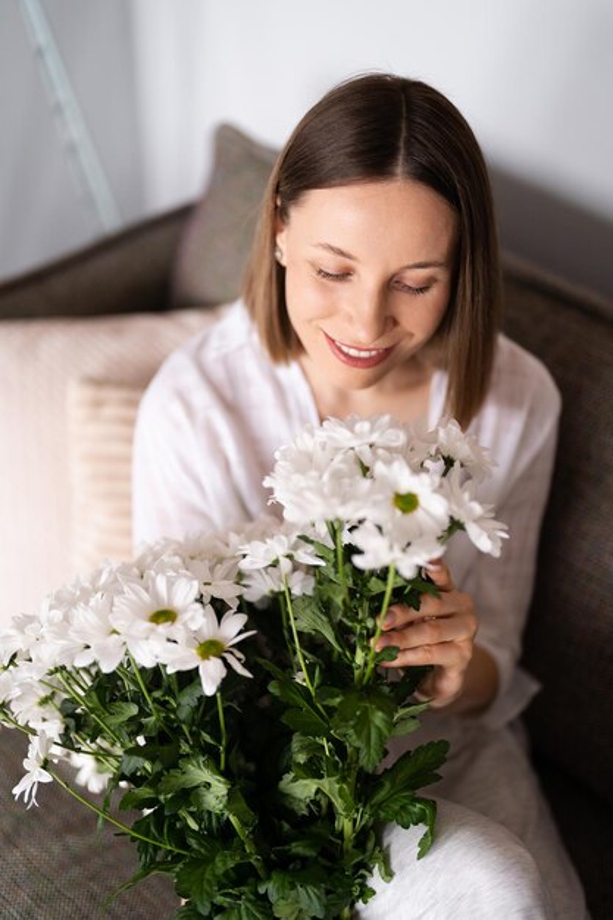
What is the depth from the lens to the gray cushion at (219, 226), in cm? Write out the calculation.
Edge pixels: (244, 132), (197, 305)
Real size parallel to the image plane ≈ 28.8 cm
Size in the image = sqrt((244 - 197)^2 + (305 - 132)^2) = 179 px
Focal length ≈ 1030 px
Distance = focal length * real size / size in the image = 1030 * 28.8 / 179 = 165.7 cm
